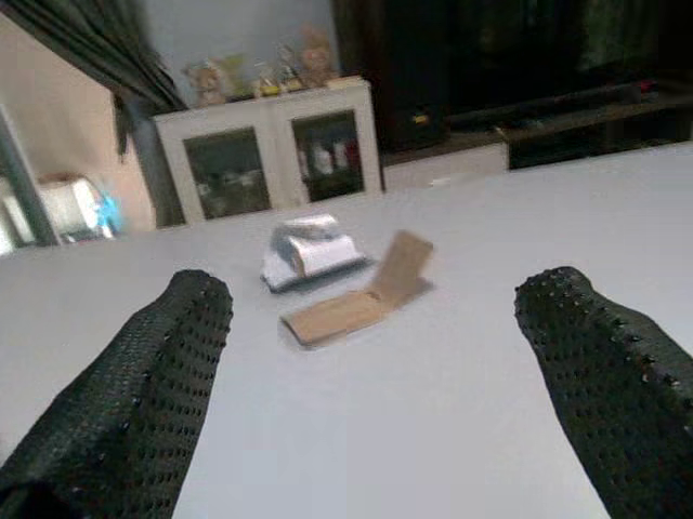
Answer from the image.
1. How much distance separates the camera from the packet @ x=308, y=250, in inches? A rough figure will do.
Approx. 17 inches.
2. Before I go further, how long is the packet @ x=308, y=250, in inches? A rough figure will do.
Approx. 4 inches.
